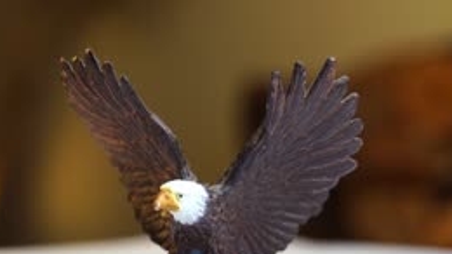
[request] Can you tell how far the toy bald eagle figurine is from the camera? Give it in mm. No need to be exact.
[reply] Approximately 454 mm
